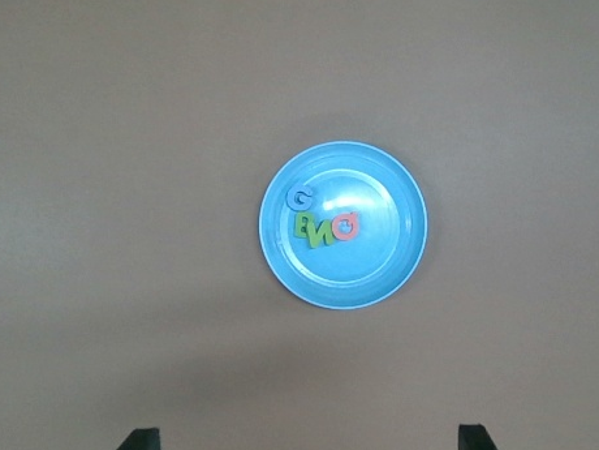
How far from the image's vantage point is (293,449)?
62.4cm

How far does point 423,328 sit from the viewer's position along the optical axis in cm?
61.0

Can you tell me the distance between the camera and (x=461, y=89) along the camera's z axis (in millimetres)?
604

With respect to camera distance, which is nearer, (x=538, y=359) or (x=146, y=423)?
(x=538, y=359)

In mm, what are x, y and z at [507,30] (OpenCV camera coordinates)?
(251, -235, 599)

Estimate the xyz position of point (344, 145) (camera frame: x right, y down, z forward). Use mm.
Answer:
(54, -93, 597)

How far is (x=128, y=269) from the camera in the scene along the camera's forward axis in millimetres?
637

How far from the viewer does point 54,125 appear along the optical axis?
0.642 meters

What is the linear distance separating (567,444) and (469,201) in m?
0.334

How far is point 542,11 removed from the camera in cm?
59.5

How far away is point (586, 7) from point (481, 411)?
512 mm

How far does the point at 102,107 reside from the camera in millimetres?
638

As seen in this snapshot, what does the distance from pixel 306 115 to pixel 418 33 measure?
0.548 ft

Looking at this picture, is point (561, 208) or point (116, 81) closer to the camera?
point (561, 208)

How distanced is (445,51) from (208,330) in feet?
1.466

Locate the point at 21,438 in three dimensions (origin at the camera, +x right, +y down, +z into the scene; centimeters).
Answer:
(-35.0, 27.0, 65.0)

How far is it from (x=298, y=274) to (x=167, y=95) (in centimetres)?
26.8

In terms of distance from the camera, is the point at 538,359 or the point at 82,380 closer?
the point at 538,359

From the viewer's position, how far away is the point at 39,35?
0.643 meters

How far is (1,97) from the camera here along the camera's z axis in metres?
0.647

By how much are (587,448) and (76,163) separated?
0.732 m
